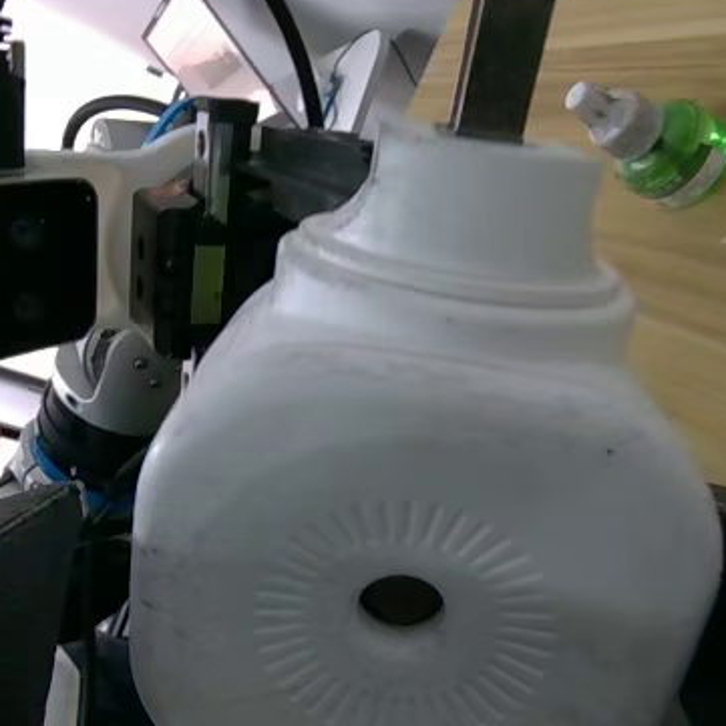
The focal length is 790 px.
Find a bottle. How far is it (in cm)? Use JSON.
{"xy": [672, 149], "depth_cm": 34.4}
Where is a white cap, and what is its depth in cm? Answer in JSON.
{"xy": [622, 119], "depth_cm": 33.8}
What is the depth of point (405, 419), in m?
0.069
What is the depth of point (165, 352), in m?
0.190
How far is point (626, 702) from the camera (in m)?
0.079
